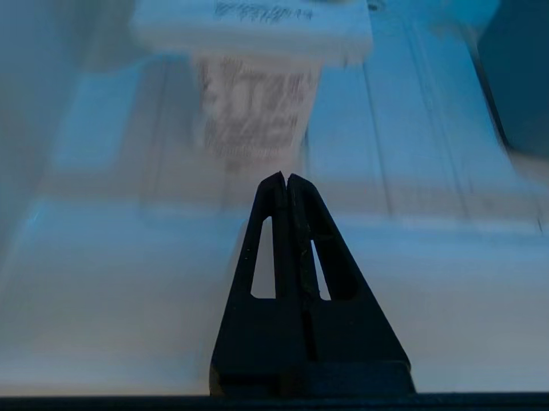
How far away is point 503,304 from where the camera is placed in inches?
6.52

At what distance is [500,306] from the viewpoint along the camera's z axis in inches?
6.51

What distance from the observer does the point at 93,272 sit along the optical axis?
0.153 m

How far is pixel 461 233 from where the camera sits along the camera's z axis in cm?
17.7

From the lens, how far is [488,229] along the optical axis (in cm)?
18.0
